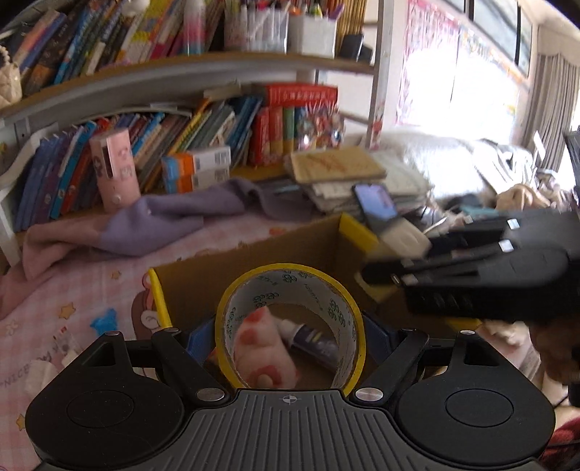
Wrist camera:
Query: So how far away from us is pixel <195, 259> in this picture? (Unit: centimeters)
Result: 26.4
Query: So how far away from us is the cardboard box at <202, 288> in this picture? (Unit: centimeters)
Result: 28.6
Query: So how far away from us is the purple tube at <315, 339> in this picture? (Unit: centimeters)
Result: 28.8
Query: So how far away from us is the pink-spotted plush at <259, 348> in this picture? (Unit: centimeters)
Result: 24.0
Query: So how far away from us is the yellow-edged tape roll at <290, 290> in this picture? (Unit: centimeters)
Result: 16.2
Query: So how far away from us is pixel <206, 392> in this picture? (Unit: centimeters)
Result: 6.1
